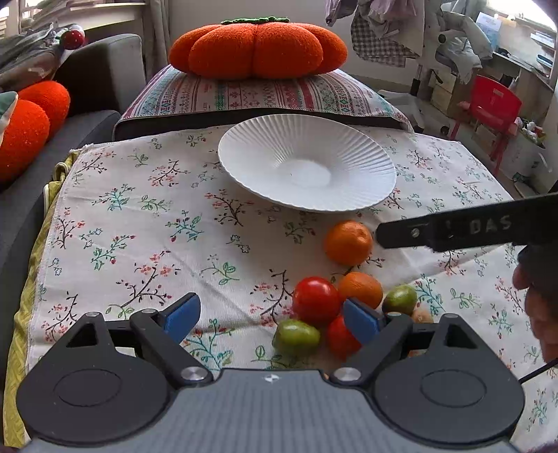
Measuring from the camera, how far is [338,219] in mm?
272

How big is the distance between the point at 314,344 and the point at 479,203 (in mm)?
368

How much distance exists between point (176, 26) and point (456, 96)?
2.169 meters

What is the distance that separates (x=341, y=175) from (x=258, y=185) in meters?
0.116

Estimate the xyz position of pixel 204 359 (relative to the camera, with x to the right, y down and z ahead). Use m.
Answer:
(-0.050, 0.089, 0.173)

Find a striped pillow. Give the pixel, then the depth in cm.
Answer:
(262, 94), 39.4 cm

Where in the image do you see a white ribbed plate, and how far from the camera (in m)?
(307, 171), 0.321 m

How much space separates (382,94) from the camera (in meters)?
1.452

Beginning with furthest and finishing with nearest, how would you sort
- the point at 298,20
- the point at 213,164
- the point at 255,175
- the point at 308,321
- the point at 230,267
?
the point at 298,20 → the point at 213,164 → the point at 255,175 → the point at 230,267 → the point at 308,321

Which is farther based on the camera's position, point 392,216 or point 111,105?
point 111,105

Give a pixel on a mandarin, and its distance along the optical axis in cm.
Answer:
[348,241], 21.5 cm

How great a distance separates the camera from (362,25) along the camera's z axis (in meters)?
0.908

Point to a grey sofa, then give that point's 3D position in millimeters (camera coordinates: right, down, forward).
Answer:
(87,77), at (-392, -344, 368)

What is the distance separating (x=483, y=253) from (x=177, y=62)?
59.8cm

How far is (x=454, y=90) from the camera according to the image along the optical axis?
4.523 ft

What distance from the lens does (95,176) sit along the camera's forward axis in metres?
0.282

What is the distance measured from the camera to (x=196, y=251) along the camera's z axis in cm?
23.6

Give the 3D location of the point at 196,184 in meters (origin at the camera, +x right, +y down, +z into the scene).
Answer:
(-0.090, -0.065, 0.299)

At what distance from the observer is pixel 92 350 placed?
0.061 meters

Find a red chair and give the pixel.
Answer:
(495,108)

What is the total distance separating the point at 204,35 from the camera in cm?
34.4

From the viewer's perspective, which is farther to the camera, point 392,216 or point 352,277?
point 392,216

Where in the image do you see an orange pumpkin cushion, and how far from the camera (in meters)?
[258,45], 0.339 meters
